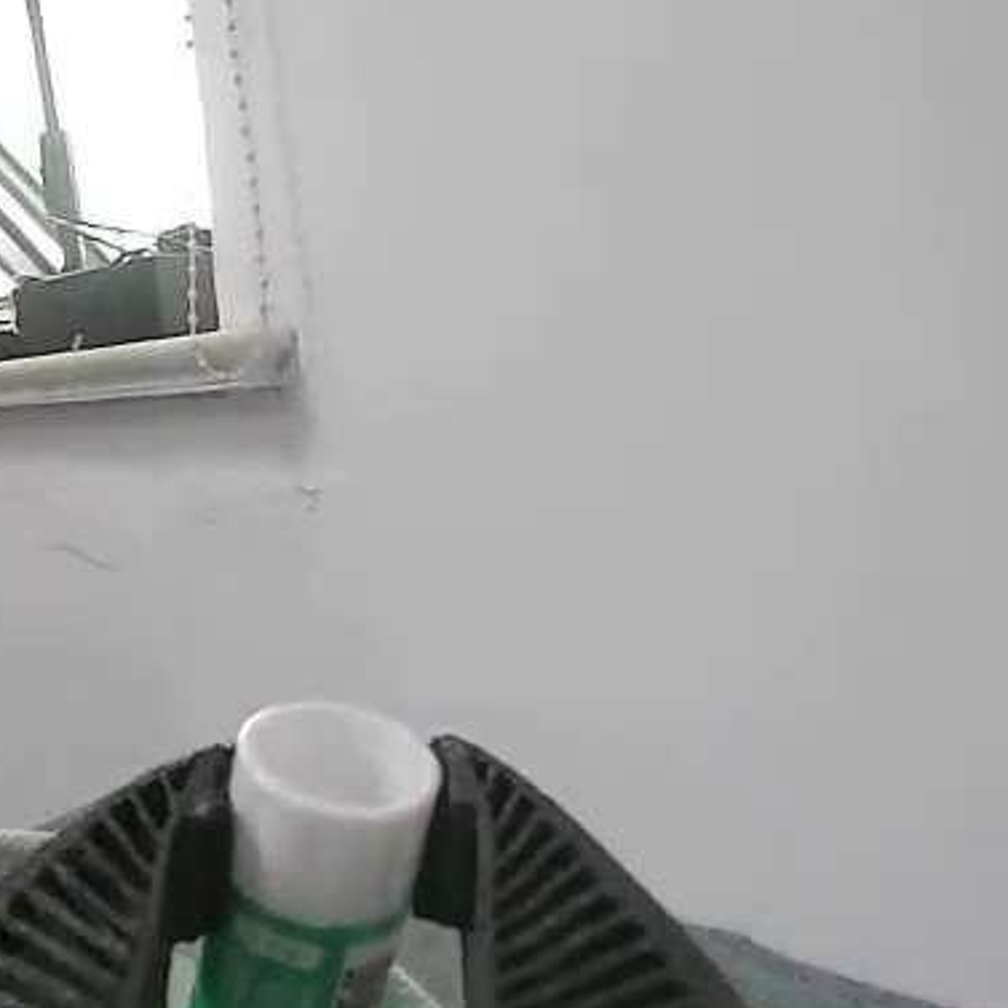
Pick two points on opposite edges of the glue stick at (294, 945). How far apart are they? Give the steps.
Physical span ≈ 1.8 cm
Opposite edges: (217, 930), (390, 964)
Span in pixels = √((390 − 217)² + (964 − 930)²) = 176 px
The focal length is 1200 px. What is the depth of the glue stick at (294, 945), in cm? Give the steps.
Distance = focal length × physical span ÷ span in pixels = 1200 × 1.8 ÷ 176 = 12.3 cm
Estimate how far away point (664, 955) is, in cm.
9.4
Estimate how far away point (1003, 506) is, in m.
0.423
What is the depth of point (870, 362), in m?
0.445
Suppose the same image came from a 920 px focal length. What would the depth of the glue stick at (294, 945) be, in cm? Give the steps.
Distance = focal length × physical span ÷ span in pixels = 920 × 1.8 ÷ 176 = 9.4 cm
